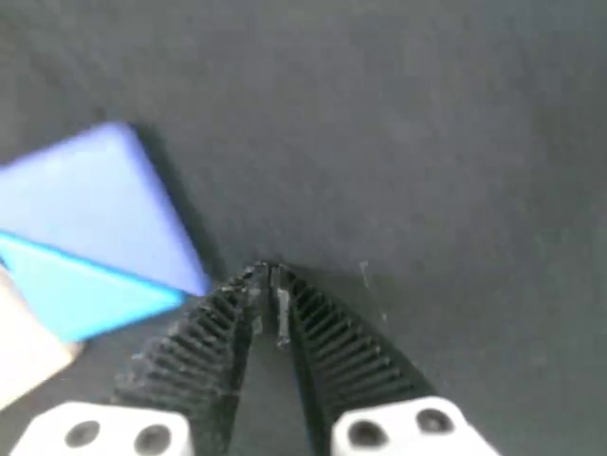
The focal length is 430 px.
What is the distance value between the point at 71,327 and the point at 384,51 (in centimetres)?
11.0

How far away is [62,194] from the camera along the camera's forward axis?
0.11 metres

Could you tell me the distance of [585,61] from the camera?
110mm

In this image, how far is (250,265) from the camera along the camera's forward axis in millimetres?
120

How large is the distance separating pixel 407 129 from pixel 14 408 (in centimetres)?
14.0

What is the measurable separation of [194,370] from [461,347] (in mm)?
89

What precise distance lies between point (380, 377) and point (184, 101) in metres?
0.07

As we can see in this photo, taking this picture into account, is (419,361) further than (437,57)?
Yes

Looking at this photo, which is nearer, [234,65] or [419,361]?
[234,65]

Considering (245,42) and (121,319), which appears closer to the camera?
(245,42)

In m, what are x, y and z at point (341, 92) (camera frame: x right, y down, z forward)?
(0.011, -0.031, 0.105)

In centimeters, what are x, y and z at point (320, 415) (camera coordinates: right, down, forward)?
(0.4, 3.7, 8.3)

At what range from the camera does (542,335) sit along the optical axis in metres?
0.14

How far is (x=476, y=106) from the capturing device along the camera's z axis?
110 millimetres

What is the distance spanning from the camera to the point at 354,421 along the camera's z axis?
0.247 feet

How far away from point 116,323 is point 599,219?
14.3 cm

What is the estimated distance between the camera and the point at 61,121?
0.329 ft

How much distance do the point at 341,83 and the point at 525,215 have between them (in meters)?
0.07

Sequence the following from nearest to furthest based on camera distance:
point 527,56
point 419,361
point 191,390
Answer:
1. point 191,390
2. point 527,56
3. point 419,361

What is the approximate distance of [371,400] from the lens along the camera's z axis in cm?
8.3

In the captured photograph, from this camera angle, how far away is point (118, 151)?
104 mm

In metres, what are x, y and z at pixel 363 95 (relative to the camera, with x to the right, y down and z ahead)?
(0.016, -0.031, 0.106)

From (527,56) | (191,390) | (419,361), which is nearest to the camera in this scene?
(191,390)
